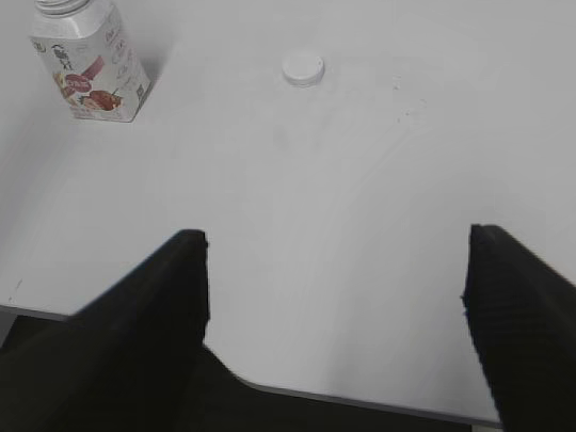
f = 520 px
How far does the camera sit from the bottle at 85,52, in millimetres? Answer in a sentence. From the viewpoint of this photo, the bottle at 85,52 is 403 millimetres away.
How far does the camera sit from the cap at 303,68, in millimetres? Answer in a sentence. From the viewpoint of this photo, the cap at 303,68 is 489 millimetres away.
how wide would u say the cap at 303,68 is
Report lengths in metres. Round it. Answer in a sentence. The cap at 303,68 has a width of 0.04 metres.
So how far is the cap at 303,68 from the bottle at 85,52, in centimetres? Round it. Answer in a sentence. As the crow flies, the cap at 303,68 to the bottle at 85,52 is 18 centimetres.
